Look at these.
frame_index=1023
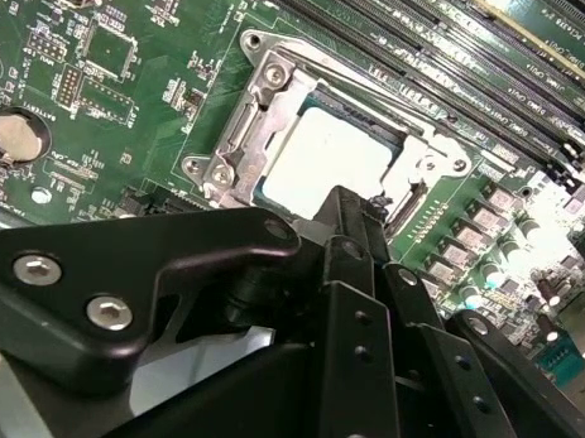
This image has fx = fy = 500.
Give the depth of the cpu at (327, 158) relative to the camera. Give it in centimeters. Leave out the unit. 19.6
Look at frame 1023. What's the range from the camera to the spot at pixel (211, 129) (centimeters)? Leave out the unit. 20.3
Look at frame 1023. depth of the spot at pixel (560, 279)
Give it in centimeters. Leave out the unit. 22.6
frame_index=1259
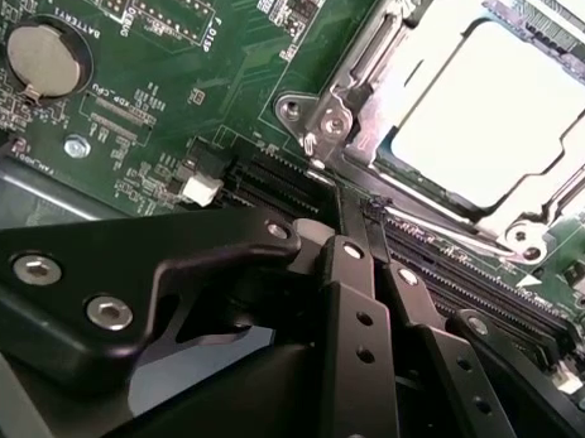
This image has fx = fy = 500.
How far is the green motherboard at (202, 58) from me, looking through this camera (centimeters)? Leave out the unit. 14.4
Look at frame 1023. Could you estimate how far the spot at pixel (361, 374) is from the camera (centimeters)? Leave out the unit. 7.6
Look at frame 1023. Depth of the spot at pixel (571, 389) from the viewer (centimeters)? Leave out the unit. 23.5
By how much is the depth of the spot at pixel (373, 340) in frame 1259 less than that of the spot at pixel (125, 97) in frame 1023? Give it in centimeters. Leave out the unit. 11.2
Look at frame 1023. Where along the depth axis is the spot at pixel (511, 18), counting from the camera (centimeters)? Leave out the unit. 17.5
